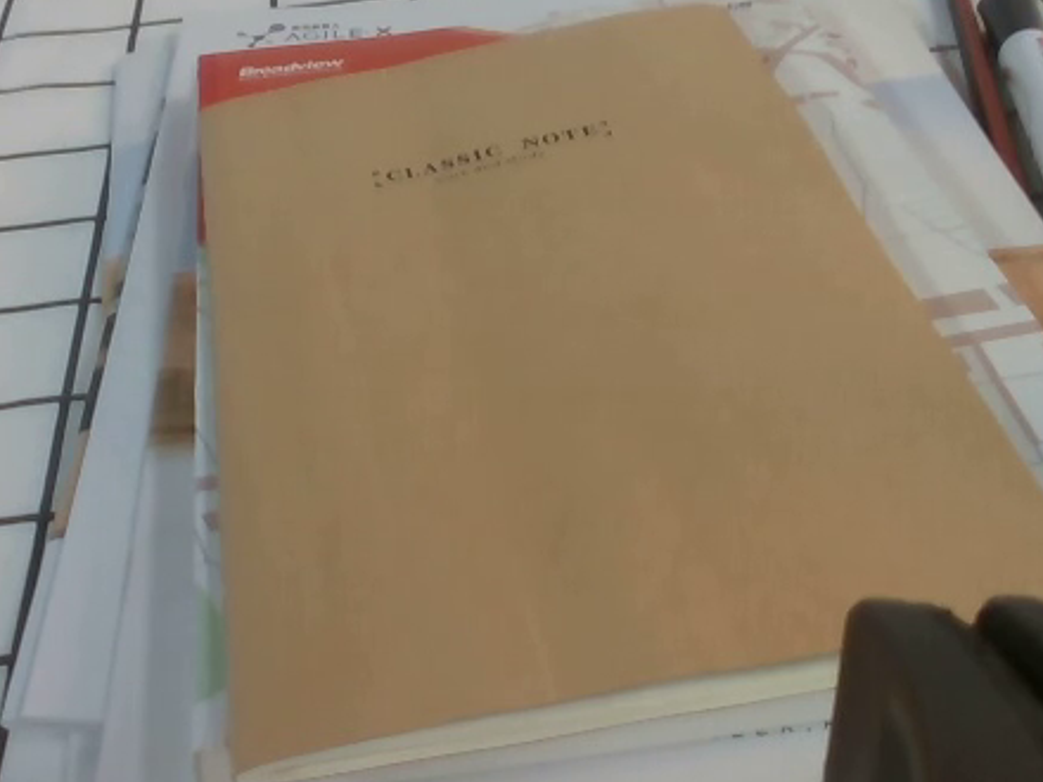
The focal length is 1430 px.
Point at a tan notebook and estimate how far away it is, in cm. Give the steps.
Position in the image: (600, 363)
Endpoints: (217, 421), (938, 335)
Apparent size = sqrt((938 - 217)**2 + (421 - 335)**2) = 726 px
Actual size ~ 14.0 cm
Distance from the camera = focal length * actual size / apparent size = 1430 * 14.0 / 726 = 27.6 cm
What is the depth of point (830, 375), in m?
0.271
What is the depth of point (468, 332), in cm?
29.3
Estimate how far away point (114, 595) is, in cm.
27.9
